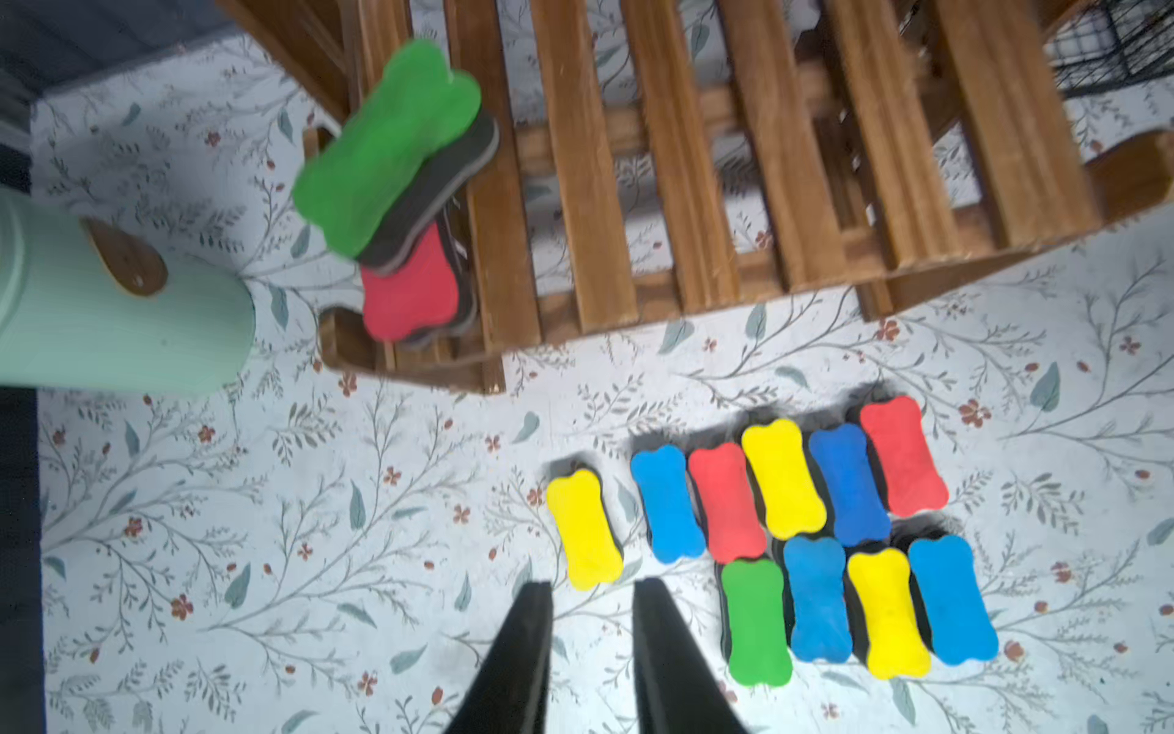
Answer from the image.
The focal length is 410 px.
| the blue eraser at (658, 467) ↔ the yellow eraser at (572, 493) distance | 0.061 meters |
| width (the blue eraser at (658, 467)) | 0.030 meters |
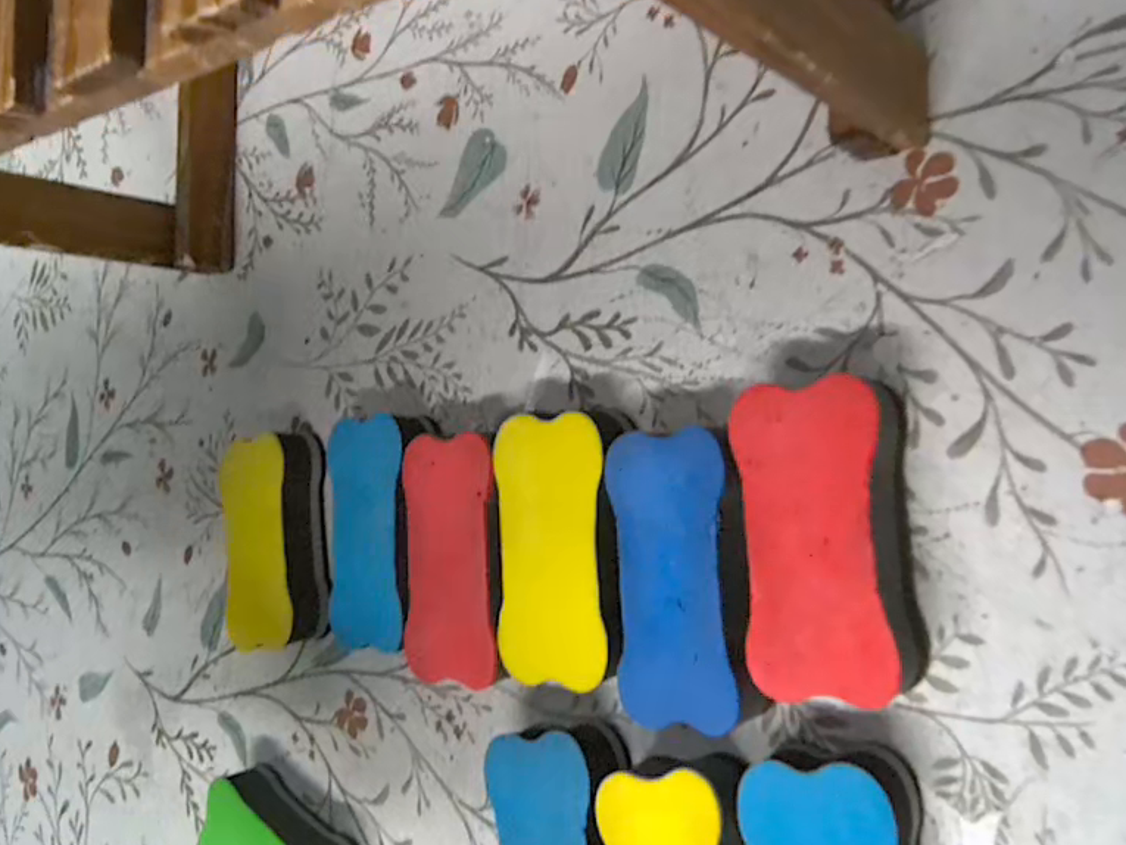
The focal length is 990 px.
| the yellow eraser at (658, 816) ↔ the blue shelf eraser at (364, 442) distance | 0.146 meters |
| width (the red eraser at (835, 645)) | 0.036 meters |
